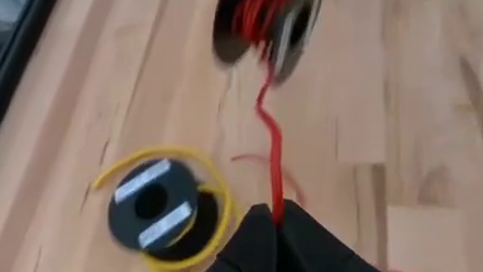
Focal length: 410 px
* **the small black spool at 154,199 physical width:** 6.5 centimetres
* **depth reading for the small black spool at 154,199:** 27.6 centimetres
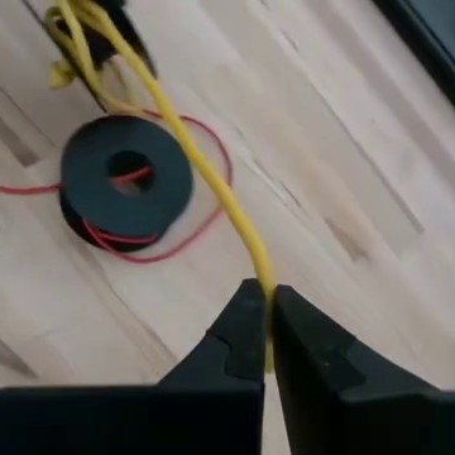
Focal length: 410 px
* **the spool at 120,144 physical width:** 6.5 centimetres
* **depth reading for the spool at 120,144:** 21.3 centimetres
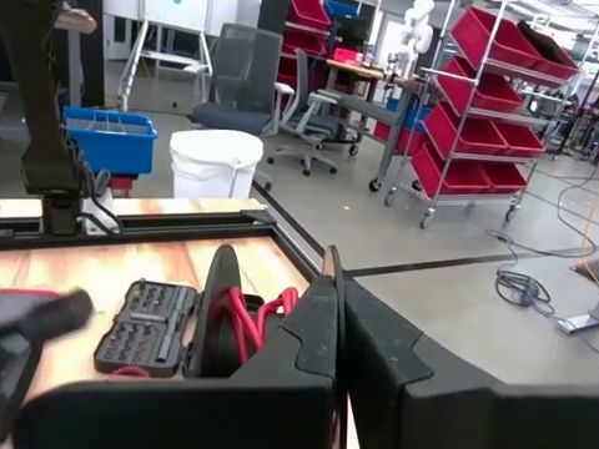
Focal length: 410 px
* **the black case at 141,342 physical width:** 8.5 centimetres
* **depth reading for the black case at 141,342:** 46.9 centimetres
